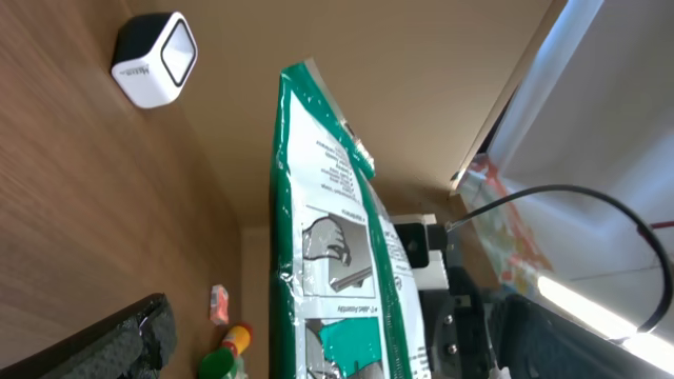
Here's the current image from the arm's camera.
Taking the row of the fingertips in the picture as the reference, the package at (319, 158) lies above it.
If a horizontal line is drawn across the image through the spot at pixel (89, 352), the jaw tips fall above it.
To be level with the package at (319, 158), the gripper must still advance 3.4 in.
